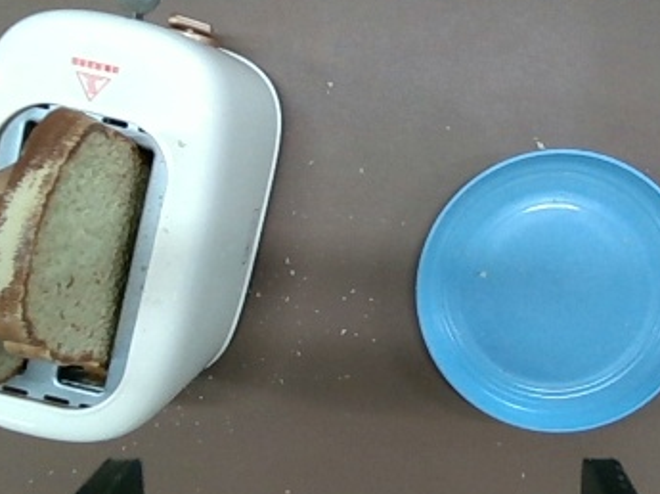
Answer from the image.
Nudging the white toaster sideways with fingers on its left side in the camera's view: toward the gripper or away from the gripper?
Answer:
toward the gripper
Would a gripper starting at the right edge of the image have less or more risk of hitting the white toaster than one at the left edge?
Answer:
less
